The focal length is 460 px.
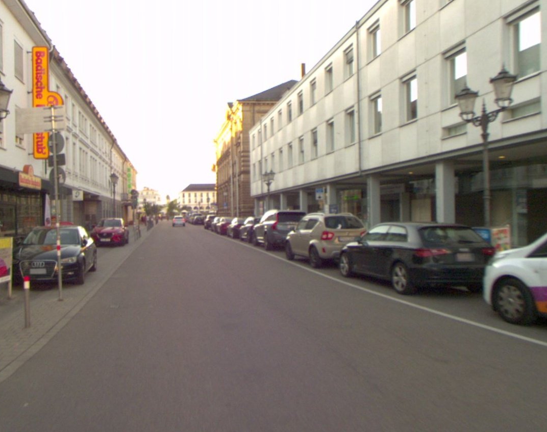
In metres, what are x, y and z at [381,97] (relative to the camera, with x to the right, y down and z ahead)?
(4.95, -5.79, 24.02)

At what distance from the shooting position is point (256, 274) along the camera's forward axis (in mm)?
12982

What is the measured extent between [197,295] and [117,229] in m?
15.7

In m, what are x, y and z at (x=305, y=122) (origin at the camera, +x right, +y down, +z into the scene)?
(1.94, -6.95, 35.55)

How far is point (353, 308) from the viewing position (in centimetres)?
864

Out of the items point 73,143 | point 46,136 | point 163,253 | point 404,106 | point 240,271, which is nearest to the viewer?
point 46,136

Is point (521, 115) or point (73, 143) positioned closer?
point (521, 115)

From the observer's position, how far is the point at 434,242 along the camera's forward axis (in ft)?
30.3

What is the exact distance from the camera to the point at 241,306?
28.1 ft

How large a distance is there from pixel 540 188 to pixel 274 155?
29.6m

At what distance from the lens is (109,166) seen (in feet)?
172

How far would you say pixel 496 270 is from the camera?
24.9 feet

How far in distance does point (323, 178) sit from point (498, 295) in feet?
80.8

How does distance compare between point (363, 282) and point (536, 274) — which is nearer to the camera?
point (536, 274)

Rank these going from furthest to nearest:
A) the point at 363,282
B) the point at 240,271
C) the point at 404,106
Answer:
the point at 404,106 > the point at 240,271 > the point at 363,282

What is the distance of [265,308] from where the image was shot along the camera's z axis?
27.5ft

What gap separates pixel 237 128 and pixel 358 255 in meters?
61.7

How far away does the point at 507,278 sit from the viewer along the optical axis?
7.06 meters

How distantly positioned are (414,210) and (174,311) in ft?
70.4

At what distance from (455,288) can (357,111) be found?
18.6 metres

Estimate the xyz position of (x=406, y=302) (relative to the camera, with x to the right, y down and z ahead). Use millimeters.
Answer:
(2378, 1628, 9316)

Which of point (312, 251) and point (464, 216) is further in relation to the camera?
point (464, 216)

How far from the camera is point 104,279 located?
12.2 metres
